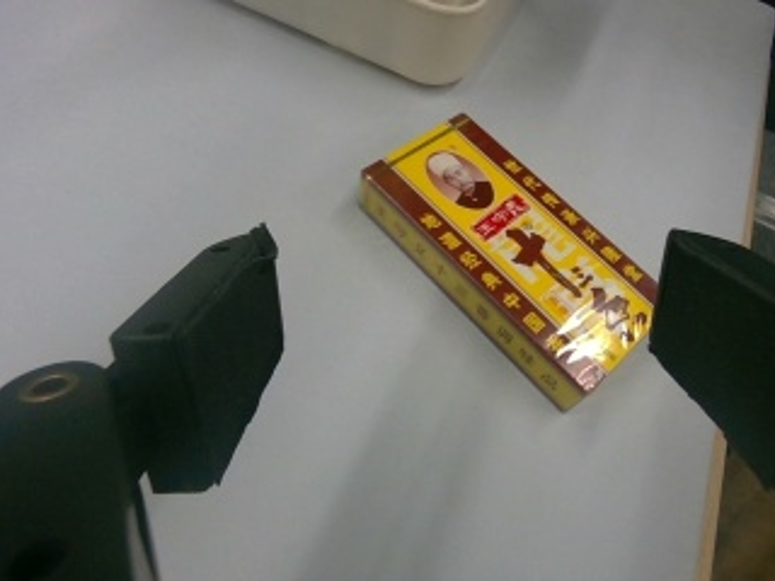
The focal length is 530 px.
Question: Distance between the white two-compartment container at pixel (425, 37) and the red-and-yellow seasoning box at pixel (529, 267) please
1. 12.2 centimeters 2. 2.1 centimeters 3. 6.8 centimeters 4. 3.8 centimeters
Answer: 1

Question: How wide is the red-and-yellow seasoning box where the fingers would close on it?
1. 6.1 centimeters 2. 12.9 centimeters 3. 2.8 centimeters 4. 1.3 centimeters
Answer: 1

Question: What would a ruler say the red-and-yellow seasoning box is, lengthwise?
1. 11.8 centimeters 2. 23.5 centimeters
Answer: 1

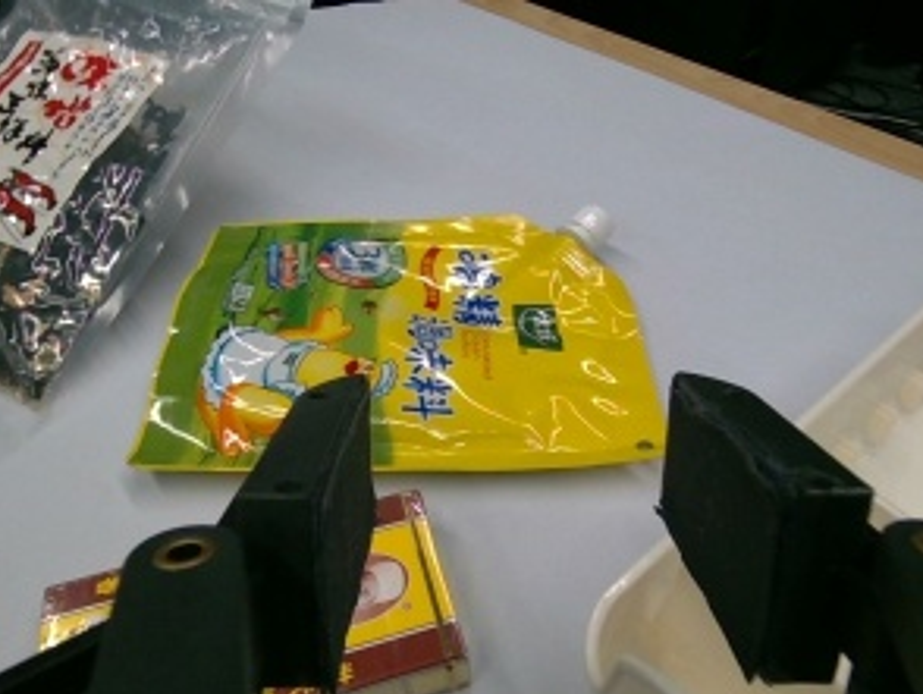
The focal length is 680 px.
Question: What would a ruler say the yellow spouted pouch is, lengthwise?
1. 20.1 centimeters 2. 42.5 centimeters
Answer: 1

